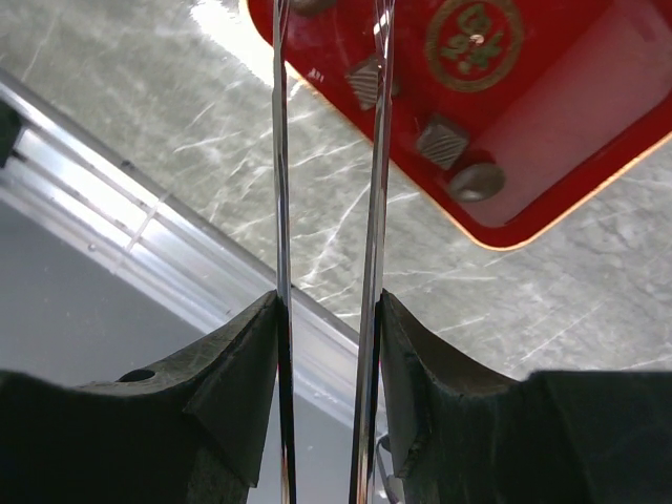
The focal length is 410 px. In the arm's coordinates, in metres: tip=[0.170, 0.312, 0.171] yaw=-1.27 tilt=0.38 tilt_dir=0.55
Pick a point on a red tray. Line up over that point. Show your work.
Red tray: pixel (530, 100)
Where the gripper would land: (361, 166)
Error right in the image ≈ 0.105 m
Error up in the image ≈ 0.046 m
Image right, in the arm's axes = (cos(yaw), sin(yaw)) = (cos(-1.27), sin(-1.27)) = (0.296, -0.955)
Image up, in the arm's axes = (-sin(yaw), cos(yaw)) = (0.955, 0.296)
Move = error right · image right + error up · image up = 0.105 · (0.296, -0.955) + 0.046 · (0.955, 0.296) = (0.075, -0.087) m
New position = tip + move = (0.170, 0.312) + (0.075, -0.087) = (0.245, 0.225) m
Length of the move = √(0.075² + (-0.087)²) = 0.115 m
Lined up to begin with (within 0.02 m)? 0.115 ≥ 0.02, so no
